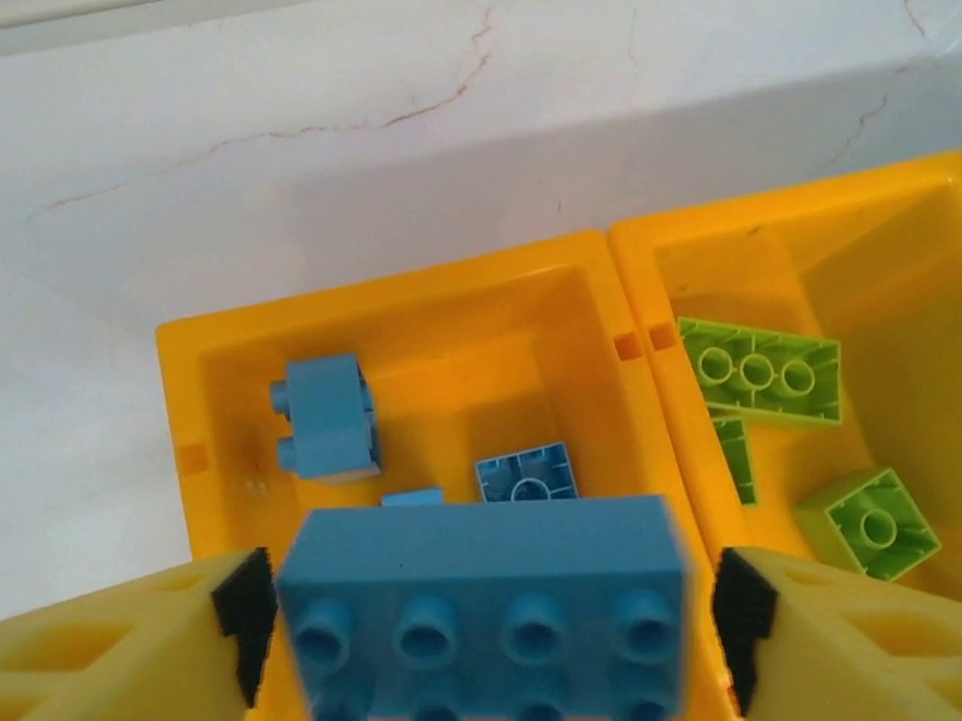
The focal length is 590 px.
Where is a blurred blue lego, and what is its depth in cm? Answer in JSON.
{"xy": [481, 571], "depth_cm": 8.0}
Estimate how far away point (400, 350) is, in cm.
19.3
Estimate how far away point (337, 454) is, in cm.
15.4
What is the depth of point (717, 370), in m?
0.216
